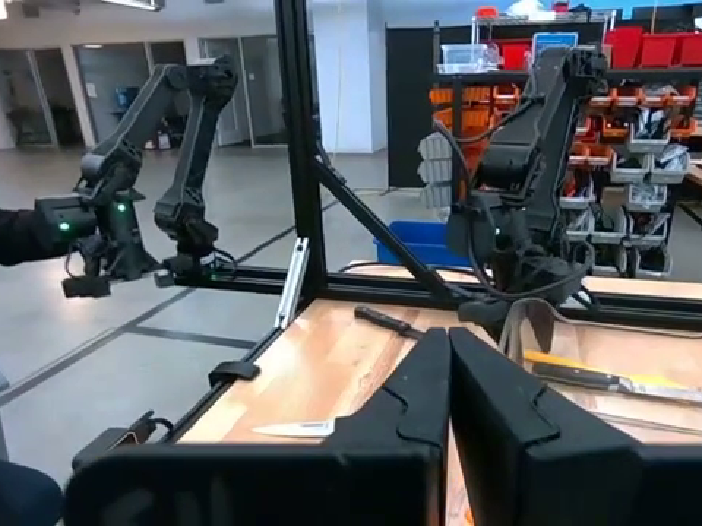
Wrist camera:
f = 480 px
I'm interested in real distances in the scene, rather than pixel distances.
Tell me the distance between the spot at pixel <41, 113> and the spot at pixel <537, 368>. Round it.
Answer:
~653 cm.
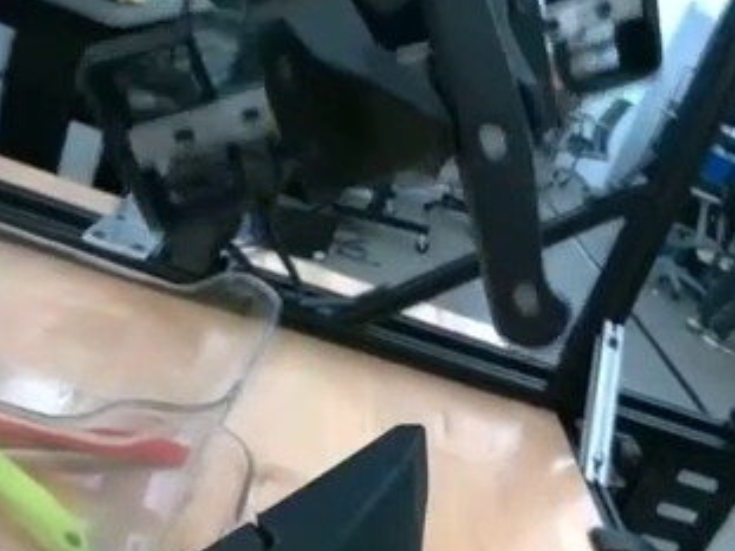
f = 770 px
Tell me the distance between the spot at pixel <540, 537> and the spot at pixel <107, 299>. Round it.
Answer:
~38 cm.
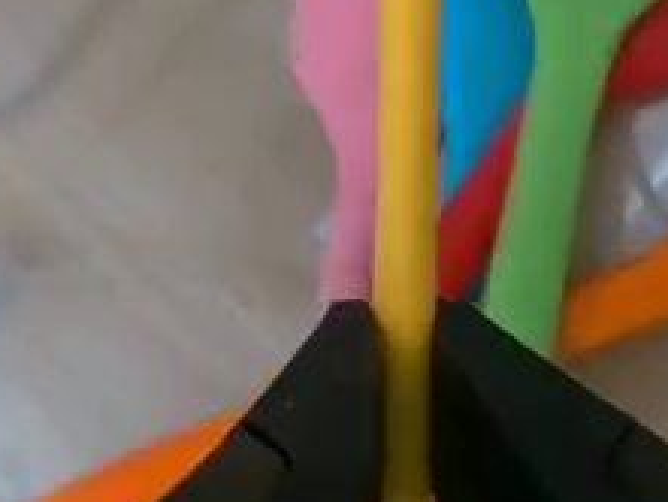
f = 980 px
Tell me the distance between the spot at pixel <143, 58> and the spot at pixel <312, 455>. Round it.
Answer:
~15 cm.
